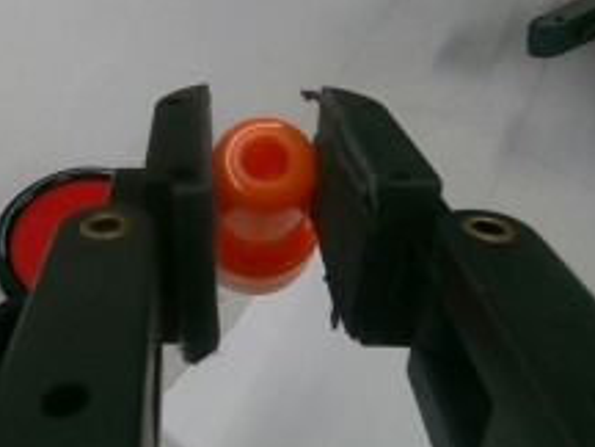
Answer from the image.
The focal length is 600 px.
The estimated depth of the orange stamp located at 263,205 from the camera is 4 inches.
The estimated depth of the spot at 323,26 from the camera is 13 inches.
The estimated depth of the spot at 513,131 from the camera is 12 inches.
